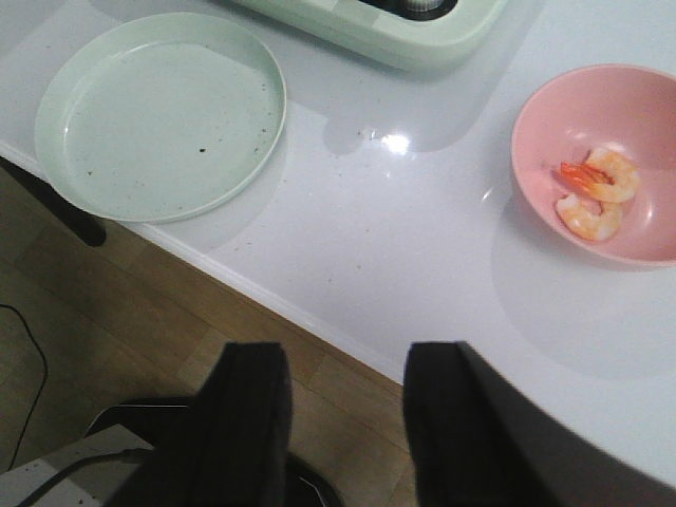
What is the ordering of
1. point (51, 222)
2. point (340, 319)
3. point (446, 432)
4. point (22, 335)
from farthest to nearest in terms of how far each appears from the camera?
point (51, 222) → point (22, 335) → point (340, 319) → point (446, 432)

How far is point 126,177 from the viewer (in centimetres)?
38.3

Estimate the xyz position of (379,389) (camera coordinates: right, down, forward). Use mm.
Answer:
(91, 301, 1062)

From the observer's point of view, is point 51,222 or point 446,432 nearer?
point 446,432

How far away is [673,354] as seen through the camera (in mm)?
313

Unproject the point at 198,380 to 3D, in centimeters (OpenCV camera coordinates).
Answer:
(-30.3, 30.8, 115.4)

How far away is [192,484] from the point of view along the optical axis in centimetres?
7.1

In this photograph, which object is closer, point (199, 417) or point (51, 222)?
point (199, 417)

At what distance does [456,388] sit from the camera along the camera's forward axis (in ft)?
0.302

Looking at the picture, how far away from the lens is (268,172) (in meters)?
0.381

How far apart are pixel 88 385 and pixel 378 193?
1.056 metres

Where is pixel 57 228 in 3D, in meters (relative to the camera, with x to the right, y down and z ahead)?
(-0.706, -0.032, 1.335)

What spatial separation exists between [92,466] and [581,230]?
0.751 metres

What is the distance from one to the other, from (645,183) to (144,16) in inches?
16.45

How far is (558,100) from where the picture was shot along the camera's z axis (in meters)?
0.332

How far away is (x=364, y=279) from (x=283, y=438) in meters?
0.253

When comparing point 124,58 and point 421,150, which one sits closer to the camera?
point 421,150

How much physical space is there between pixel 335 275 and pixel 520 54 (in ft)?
0.755

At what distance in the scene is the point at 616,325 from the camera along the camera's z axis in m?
0.322

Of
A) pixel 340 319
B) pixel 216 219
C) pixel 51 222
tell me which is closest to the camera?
pixel 340 319

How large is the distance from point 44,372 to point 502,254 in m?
1.184

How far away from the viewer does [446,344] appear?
0.106 metres

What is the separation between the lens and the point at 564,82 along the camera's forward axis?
1.070 ft
